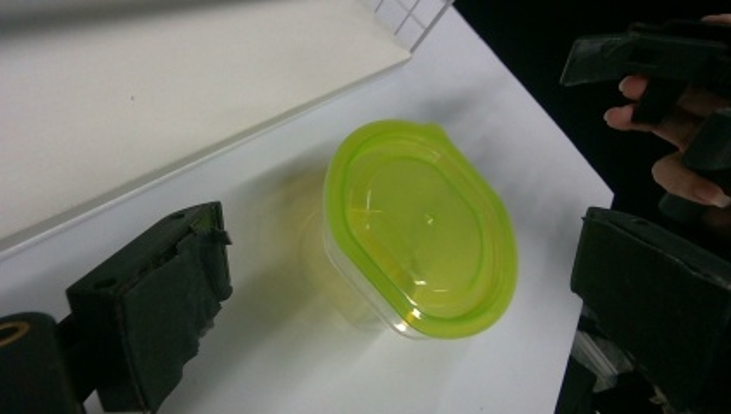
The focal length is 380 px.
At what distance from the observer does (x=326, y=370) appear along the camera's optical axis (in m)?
0.176

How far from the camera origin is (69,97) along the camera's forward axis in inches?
6.23

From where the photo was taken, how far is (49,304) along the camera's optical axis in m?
0.135

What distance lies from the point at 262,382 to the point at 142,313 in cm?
11.4

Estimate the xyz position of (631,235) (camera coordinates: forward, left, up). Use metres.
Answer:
(0.074, -0.053, -0.006)

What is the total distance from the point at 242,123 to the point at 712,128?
204 mm

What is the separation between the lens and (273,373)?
0.163 metres

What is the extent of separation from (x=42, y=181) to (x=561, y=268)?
34.2 cm

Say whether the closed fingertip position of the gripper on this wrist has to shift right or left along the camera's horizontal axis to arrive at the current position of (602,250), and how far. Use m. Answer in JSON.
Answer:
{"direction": "right", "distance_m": 0.041}

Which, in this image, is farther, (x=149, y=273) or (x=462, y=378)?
(x=462, y=378)

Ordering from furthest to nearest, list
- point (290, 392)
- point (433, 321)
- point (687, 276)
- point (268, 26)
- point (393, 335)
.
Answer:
1. point (268, 26)
2. point (393, 335)
3. point (290, 392)
4. point (433, 321)
5. point (687, 276)

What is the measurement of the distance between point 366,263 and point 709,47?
213mm

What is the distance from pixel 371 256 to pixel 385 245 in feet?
0.042

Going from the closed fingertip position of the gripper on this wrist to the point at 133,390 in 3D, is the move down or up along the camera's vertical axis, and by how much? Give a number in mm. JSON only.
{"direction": "down", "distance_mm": 22}

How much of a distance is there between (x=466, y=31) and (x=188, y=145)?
0.377 m

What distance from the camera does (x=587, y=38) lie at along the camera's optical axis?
0.656 ft

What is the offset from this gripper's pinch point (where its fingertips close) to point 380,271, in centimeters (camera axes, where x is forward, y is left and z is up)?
(2.2, 0.4, -1.6)

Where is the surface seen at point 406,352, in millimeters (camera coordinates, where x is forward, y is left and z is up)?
(202, -22, -78)

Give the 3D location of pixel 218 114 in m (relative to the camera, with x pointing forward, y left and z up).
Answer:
(0.193, 0.077, 0.048)

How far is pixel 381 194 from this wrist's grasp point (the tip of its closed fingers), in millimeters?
50

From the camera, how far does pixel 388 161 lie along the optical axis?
0.565 ft

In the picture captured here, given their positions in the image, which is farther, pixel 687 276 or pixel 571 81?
pixel 571 81

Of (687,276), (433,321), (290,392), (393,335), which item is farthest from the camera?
(393,335)

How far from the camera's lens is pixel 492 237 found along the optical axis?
0.182 metres

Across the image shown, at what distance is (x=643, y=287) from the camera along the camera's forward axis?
0.228 ft

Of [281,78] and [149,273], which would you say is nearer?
[149,273]

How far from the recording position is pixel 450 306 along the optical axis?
15.2 cm
